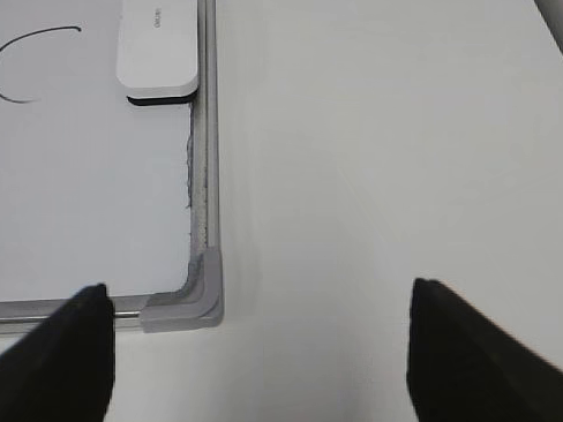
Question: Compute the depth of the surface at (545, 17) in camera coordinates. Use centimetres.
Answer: 56.2 centimetres.

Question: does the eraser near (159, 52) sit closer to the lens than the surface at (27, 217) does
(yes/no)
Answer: No.

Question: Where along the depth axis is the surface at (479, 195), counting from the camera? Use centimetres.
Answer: 40.3 centimetres.

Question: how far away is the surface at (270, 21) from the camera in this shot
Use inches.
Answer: 20.2 inches.

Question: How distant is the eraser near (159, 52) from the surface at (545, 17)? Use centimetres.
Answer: 38.1 centimetres.

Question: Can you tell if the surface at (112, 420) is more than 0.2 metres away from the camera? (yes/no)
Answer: Yes.

